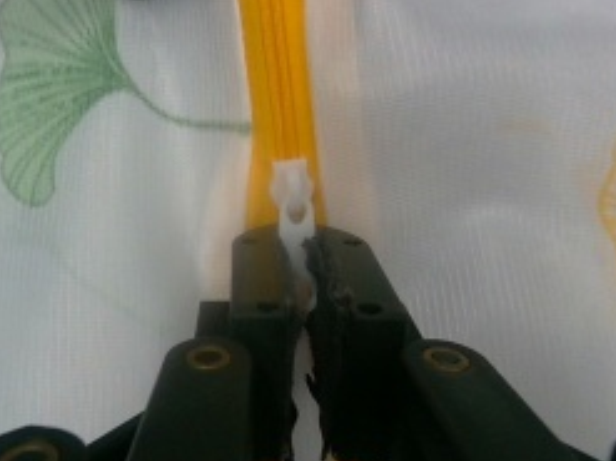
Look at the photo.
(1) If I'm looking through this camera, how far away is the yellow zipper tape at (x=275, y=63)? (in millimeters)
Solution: 103 mm.
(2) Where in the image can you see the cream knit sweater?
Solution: Cream knit sweater not found.
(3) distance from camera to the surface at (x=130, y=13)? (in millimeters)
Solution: 126 mm.
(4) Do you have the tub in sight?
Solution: No.
